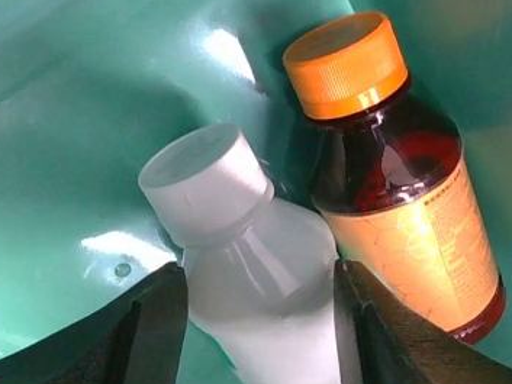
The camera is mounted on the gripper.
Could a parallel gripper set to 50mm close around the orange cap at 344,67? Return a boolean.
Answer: true
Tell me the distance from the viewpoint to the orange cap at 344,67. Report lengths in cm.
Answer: around 13cm
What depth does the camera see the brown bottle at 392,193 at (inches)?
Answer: around 6in
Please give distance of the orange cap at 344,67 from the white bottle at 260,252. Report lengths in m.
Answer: around 0.05m
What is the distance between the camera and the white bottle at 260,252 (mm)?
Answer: around 140mm
